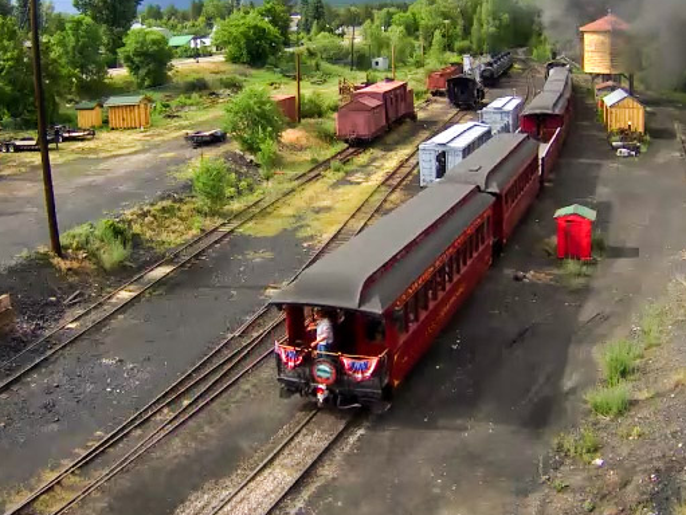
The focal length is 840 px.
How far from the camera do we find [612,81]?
64.5m

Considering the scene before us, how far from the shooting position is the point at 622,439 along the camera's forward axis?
14646 millimetres

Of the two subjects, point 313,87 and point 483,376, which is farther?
point 313,87

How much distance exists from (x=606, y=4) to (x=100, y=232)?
6166cm

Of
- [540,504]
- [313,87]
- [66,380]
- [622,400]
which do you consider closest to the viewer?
[540,504]

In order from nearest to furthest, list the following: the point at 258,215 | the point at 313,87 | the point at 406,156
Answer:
the point at 258,215 → the point at 406,156 → the point at 313,87

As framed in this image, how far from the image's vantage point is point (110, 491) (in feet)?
46.2

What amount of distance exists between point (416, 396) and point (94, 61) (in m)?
53.0

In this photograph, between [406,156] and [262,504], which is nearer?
[262,504]

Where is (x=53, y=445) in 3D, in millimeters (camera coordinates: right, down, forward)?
(-5416, 3521, 15852)

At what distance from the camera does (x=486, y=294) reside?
22405 millimetres

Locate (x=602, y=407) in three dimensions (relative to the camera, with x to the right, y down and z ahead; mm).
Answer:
(4859, 2806, 15716)

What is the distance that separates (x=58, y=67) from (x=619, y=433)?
4450 cm

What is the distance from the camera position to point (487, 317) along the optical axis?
20.8 m

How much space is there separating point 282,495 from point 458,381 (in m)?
5.29

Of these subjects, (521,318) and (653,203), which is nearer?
(521,318)

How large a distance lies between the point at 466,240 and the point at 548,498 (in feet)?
28.2

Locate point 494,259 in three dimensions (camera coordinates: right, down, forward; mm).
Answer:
(4522, 59, 24935)

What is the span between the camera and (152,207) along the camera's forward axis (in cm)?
3088

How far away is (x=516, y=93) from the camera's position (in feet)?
213

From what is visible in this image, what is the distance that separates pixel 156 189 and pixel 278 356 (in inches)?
769

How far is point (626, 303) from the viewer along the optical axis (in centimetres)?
2157

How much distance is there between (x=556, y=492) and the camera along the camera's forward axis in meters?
13.2
